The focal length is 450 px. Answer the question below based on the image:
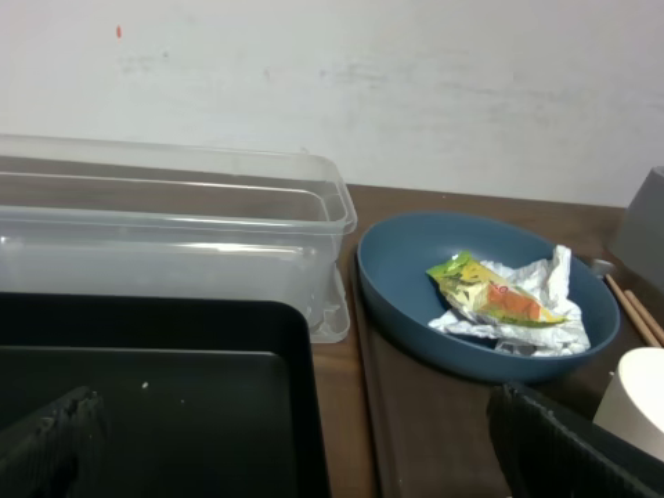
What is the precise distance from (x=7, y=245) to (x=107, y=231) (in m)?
0.068

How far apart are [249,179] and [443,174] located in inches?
12.89

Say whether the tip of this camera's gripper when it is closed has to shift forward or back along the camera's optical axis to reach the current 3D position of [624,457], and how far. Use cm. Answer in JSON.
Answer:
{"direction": "back", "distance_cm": 2.7}

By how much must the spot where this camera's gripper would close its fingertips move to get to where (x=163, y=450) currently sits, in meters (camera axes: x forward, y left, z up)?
(0.154, 0.088, -0.082)

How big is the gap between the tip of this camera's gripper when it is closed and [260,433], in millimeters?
194

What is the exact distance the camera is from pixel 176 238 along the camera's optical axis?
286mm

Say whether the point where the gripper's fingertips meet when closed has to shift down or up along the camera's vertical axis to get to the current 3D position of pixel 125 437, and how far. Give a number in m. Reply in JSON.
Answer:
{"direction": "down", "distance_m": 0.076}

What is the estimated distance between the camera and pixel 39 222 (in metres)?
0.262

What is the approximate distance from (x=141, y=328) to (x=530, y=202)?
546 mm

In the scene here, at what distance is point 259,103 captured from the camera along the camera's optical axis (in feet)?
1.836

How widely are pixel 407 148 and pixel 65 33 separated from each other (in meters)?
0.441

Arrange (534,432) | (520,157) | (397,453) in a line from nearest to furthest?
1. (534,432)
2. (397,453)
3. (520,157)

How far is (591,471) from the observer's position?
0.066 m

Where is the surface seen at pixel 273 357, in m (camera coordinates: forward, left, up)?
(0.323, 0.043, -0.079)

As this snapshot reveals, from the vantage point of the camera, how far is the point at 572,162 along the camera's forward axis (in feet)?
2.083

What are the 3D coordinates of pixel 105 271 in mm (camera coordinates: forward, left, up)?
(295, 155, -16)

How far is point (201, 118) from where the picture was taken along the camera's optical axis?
1.847ft

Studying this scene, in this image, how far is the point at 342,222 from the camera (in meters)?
0.298

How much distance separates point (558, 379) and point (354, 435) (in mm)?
168

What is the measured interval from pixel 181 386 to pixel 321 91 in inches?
15.84

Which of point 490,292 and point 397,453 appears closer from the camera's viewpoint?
point 397,453

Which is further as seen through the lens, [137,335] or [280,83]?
[280,83]

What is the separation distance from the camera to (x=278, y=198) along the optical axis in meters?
0.406

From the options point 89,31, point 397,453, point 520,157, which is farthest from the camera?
point 520,157

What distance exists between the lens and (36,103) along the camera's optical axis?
1.756 feet

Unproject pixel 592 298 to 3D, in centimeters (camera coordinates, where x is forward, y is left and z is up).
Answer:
(37.5, -20.7, -3.9)
